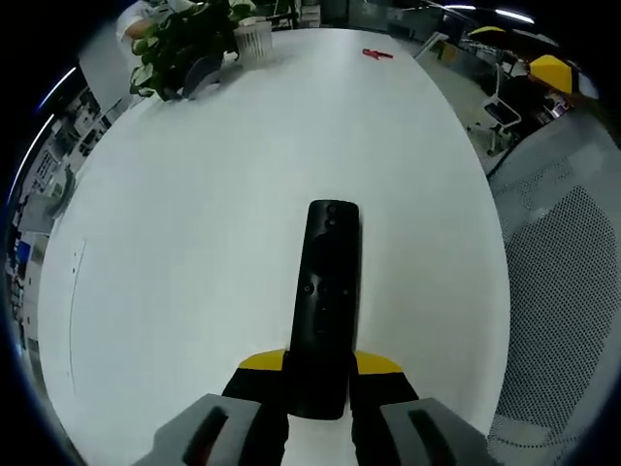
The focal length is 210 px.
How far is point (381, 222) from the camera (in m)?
0.16
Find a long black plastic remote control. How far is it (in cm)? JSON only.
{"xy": [317, 358], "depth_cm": 10.4}
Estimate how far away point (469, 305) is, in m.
0.13
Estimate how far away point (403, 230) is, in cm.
15.8
